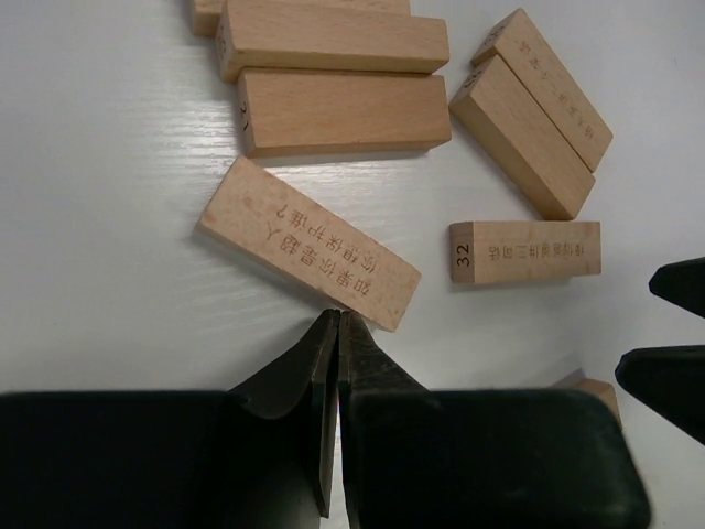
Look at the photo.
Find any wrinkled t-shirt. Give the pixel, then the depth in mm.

I can't tell, because I don't see any wrinkled t-shirt.

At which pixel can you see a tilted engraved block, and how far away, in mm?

(308, 243), 138 millimetres

